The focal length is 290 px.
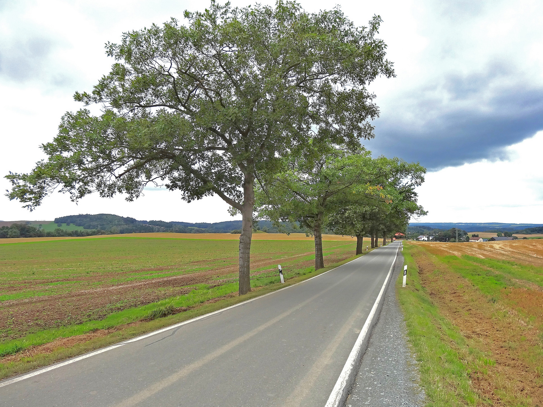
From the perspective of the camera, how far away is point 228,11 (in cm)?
1053

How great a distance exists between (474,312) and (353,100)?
926cm

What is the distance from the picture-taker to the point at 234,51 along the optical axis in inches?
421

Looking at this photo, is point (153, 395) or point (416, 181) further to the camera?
point (416, 181)

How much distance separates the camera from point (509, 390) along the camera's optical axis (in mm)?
4742

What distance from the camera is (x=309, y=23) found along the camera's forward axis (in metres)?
10.3

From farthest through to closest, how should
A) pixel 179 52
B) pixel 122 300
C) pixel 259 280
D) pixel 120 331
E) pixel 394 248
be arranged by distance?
1. pixel 394 248
2. pixel 259 280
3. pixel 122 300
4. pixel 179 52
5. pixel 120 331

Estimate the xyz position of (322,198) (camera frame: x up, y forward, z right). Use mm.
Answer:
(325, 20156, 3495)

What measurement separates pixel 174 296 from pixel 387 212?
17.3m

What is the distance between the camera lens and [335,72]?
1135 centimetres

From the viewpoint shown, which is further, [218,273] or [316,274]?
[218,273]

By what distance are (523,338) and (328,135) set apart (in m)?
9.80

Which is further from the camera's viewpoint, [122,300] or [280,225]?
[280,225]

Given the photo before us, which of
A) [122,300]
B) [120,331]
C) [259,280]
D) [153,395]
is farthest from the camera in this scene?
[259,280]

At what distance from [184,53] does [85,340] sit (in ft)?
30.8

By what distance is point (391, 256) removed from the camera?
113 ft

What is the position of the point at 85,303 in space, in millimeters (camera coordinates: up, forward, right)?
(-4433, 12953, -8257)

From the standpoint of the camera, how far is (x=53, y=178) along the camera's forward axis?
8.26 m

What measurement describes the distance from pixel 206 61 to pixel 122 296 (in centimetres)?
1153

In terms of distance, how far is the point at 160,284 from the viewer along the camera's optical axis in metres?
17.8

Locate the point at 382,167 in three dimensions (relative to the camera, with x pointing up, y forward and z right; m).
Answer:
(2.30, 18.89, 7.20)

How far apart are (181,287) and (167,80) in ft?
35.7

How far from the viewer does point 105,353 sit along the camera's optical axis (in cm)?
571
